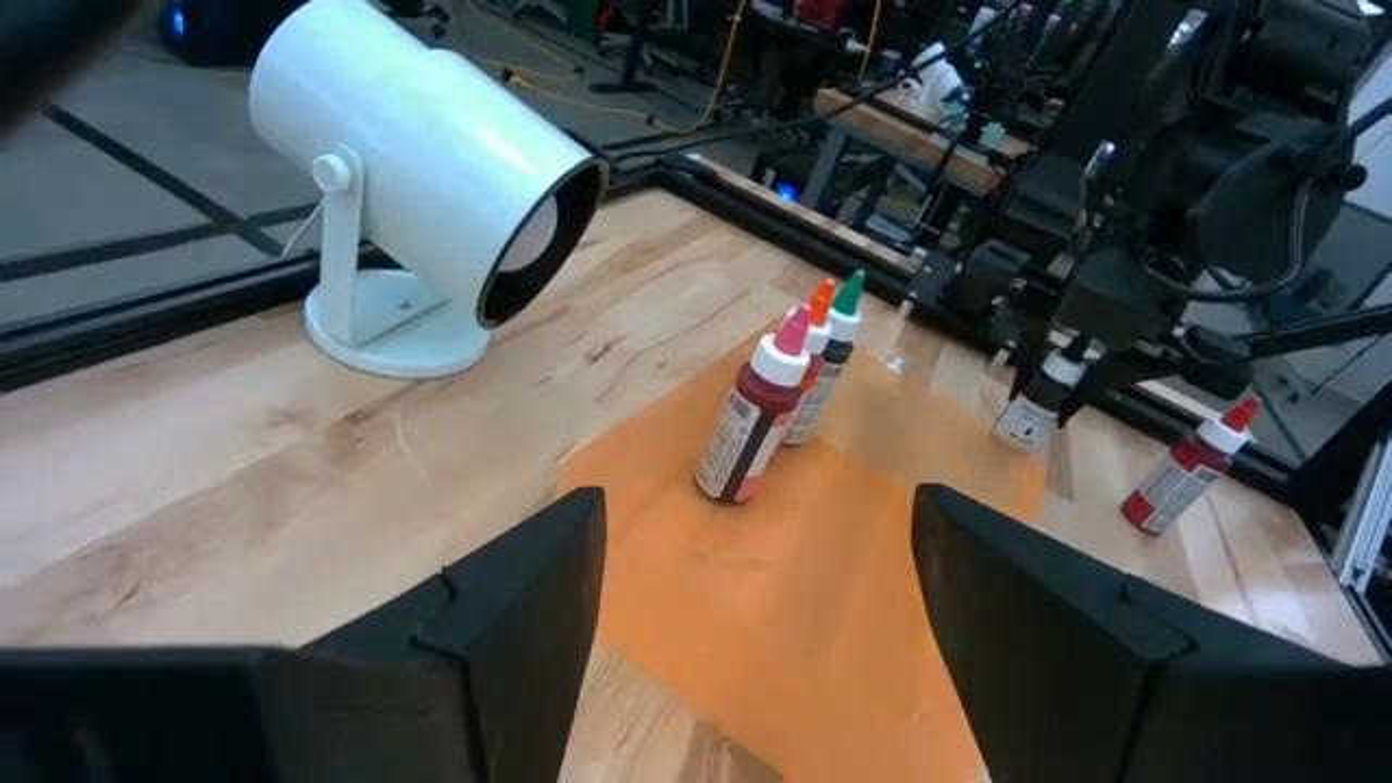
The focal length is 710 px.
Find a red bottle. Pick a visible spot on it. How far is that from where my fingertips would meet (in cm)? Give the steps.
Where the fingertips would meet: at (766, 521), depth: about 11.0 cm
Red bottle: at (1197, 460), depth: about 51.6 cm
Ahead = object depth - fingertip depth = 51.6 - 11.0 = 40.6 cm
Right of the fingertips: about 35.7 cm
Down from the fingertips: about 2.7 cm
Total distance = sqrt(ahead^2 + right^2 + down^2) = sqrt(40.6^2 + 35.7^2 + 2.7^2) = 54.1 cm
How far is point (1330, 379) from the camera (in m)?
3.50
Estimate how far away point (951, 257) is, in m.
0.83
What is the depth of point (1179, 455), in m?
0.53
